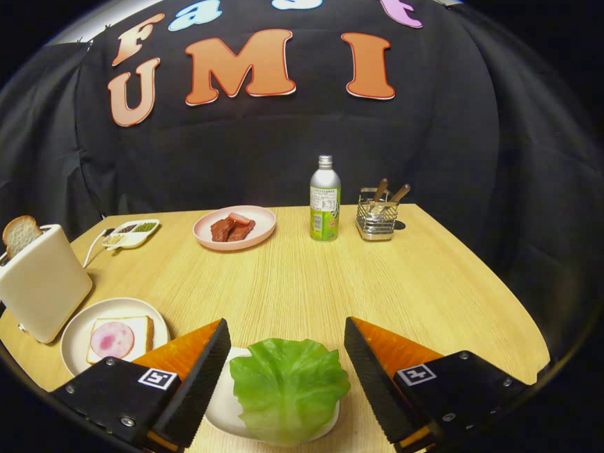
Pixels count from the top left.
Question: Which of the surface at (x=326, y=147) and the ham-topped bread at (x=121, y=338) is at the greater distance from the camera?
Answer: The surface at (x=326, y=147).

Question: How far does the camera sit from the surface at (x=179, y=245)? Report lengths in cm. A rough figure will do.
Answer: I'd estimate 47 cm.

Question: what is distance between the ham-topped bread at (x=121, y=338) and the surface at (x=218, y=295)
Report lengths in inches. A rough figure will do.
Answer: They're about 7 in apart.

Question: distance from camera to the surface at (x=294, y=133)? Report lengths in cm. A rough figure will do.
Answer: The depth is 65 cm.

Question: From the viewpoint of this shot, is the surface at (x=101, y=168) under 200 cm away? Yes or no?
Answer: Yes

